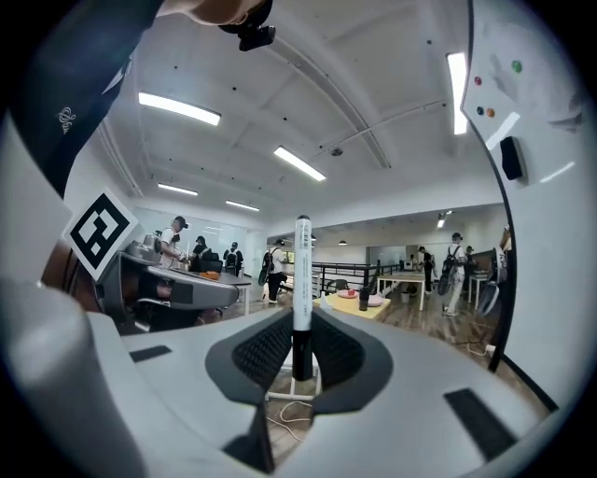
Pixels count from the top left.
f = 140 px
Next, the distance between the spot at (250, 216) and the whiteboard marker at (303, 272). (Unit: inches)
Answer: 234.1 in
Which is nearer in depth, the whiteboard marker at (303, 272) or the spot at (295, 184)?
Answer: The whiteboard marker at (303, 272)
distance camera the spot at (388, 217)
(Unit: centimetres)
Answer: 276.5 cm
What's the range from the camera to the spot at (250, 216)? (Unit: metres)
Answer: 5.586 m
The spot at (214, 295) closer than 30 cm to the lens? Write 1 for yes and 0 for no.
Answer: 1
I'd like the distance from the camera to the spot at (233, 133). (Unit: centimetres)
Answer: 246.3 cm
